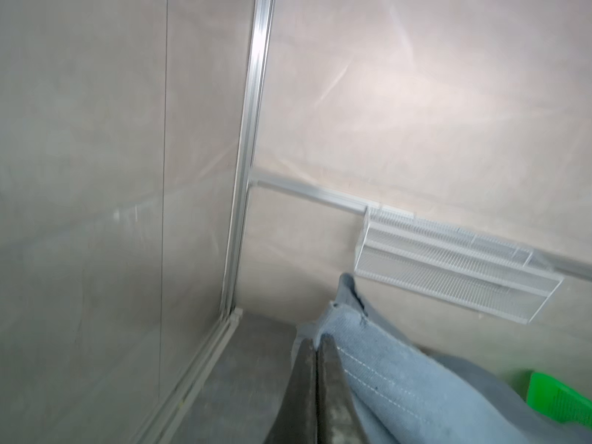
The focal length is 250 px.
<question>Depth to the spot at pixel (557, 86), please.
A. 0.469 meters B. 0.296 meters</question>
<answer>A</answer>
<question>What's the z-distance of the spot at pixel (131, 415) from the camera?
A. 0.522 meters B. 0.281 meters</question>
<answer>A</answer>
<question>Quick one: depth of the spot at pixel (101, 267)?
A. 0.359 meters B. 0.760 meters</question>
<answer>A</answer>
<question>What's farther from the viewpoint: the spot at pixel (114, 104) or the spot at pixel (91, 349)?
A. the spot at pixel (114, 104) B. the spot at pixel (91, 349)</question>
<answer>B</answer>
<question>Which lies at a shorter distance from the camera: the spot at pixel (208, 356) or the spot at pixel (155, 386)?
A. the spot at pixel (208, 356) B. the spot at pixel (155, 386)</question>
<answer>B</answer>
